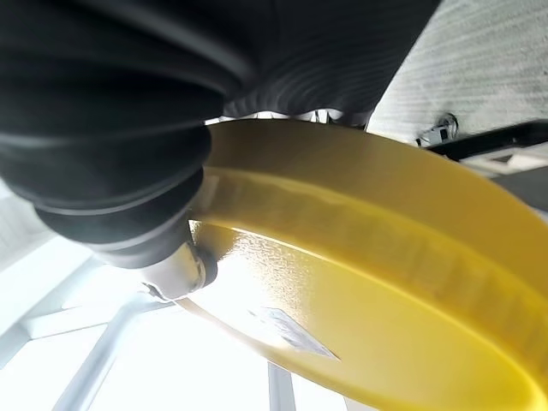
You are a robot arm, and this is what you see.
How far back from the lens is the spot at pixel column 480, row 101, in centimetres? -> 69.1 cm
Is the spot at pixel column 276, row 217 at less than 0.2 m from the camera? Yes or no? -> yes
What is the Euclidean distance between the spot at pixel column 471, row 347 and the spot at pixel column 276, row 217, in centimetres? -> 10.2 cm
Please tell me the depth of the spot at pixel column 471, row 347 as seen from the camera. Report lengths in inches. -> 4.3 in
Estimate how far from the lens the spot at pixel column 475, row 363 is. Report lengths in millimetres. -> 115 mm
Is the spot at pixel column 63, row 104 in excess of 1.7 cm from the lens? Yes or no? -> yes
